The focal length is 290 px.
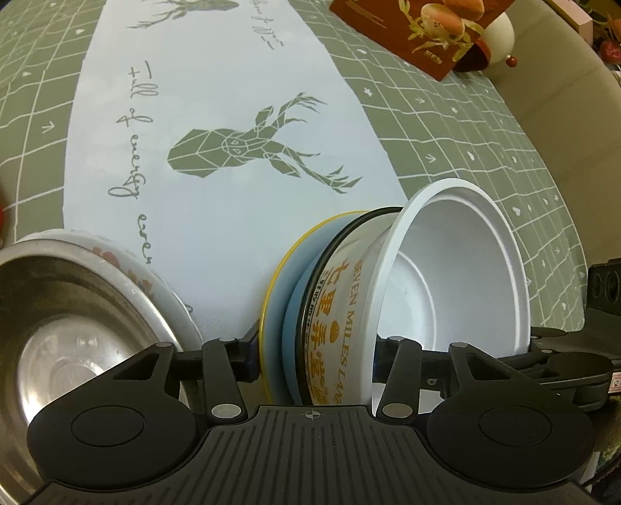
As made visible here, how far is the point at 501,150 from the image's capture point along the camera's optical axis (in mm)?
412

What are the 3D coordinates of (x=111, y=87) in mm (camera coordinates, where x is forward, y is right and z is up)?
(190, -188, 159)

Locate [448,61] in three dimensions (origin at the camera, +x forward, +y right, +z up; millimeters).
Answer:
(387, 243, 345)

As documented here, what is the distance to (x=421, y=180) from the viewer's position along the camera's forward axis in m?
0.286

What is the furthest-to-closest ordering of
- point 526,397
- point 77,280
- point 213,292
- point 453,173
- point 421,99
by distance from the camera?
point 421,99, point 453,173, point 213,292, point 77,280, point 526,397

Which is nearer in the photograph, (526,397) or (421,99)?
(526,397)

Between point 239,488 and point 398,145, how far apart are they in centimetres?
31.9

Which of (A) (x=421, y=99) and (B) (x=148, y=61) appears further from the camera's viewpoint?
(A) (x=421, y=99)

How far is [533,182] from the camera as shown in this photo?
43.9 cm

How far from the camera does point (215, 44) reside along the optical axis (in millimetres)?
250

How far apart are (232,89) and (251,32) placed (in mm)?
127

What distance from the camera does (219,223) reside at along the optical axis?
19.4 cm

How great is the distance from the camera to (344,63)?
31.4 cm

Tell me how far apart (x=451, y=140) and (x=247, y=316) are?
34.7 cm

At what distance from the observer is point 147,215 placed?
0.176 metres

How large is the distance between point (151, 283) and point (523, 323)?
0.696 ft

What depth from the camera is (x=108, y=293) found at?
11.6 centimetres

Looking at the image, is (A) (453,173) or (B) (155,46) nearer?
(B) (155,46)

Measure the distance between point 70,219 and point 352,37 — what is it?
445 mm

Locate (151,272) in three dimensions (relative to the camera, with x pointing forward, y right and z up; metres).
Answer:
(0.145, -0.089, -0.009)

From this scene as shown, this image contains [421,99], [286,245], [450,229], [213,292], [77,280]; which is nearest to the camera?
[77,280]

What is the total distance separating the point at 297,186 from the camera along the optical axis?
0.225 metres

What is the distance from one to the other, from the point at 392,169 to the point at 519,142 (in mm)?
460
